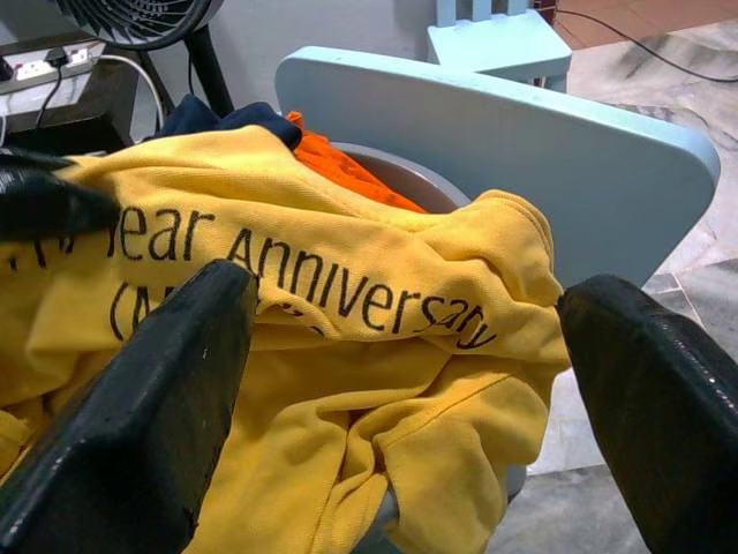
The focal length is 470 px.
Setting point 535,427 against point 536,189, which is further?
point 536,189

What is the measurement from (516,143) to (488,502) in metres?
0.24

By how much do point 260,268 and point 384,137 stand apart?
0.23 meters

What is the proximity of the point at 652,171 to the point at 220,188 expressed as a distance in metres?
0.27

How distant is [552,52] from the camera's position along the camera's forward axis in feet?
3.54

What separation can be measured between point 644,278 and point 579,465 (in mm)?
578

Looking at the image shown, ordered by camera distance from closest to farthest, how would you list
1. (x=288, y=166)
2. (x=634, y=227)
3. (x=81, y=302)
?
1. (x=81, y=302)
2. (x=288, y=166)
3. (x=634, y=227)

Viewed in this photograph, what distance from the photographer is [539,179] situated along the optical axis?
35.2cm

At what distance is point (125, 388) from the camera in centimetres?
6.0

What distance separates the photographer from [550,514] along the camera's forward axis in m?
0.76

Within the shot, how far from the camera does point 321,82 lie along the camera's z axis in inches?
16.54

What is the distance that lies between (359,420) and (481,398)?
0.07m

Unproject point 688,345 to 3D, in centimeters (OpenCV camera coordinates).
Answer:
(4.7, 1.1, 6.9)

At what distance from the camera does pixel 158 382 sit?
6.2cm

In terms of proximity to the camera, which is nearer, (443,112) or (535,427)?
(535,427)

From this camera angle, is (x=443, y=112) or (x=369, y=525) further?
(x=443, y=112)

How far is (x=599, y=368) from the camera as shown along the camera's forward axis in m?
0.09

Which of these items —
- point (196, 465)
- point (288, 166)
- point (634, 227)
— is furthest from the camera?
point (634, 227)

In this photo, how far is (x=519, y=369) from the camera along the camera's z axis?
267 mm

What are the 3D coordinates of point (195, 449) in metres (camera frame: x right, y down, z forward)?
(-0.026, 0.027, 0.071)

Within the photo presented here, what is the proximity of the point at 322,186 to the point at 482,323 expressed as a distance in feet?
0.37

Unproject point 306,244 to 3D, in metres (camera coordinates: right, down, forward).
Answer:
(-0.031, -0.014, 0.233)

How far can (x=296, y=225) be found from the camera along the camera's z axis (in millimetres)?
234
